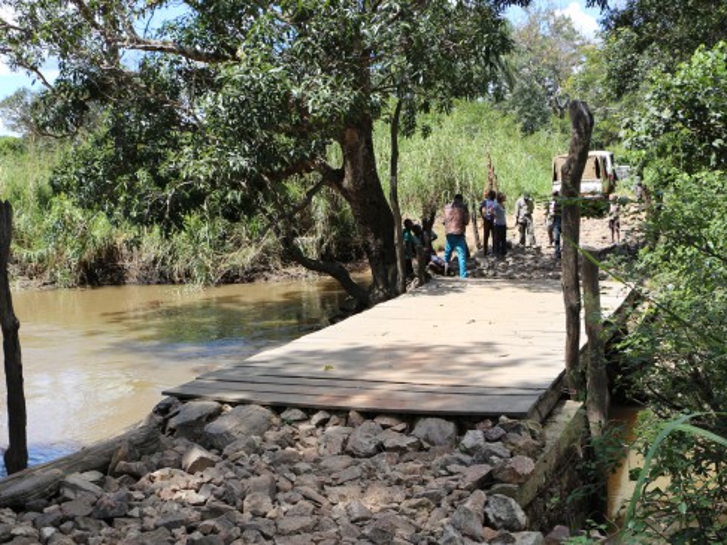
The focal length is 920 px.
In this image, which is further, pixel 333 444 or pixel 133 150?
pixel 133 150

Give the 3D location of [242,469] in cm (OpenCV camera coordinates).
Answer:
(-68, 110, 516)

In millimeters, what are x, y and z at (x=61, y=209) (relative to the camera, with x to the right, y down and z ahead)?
(-6544, -1361, 19953)

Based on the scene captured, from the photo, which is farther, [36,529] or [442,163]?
[442,163]

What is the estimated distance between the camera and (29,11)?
11652 mm

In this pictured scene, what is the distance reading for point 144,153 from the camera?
12091mm

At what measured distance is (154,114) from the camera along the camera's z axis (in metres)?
11.9

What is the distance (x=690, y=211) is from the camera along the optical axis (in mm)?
3745

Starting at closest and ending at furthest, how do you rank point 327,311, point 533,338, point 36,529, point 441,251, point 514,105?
point 36,529 → point 533,338 → point 327,311 → point 441,251 → point 514,105

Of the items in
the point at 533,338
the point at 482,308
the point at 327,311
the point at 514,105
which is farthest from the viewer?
the point at 514,105

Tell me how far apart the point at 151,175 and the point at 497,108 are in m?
31.3

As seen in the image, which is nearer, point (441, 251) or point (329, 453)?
point (329, 453)

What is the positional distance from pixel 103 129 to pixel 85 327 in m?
3.97

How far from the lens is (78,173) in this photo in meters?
12.4

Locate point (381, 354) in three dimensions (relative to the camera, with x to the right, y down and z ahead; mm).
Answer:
(144, 660, 7428)

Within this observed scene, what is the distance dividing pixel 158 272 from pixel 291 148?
32.9 feet

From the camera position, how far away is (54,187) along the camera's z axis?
1290 cm

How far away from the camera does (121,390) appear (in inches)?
429

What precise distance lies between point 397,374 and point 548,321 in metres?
2.76

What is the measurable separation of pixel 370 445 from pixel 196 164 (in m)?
5.96

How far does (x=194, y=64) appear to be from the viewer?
40.5 feet

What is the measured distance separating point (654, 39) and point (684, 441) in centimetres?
1365

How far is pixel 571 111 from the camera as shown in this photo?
6.35 meters
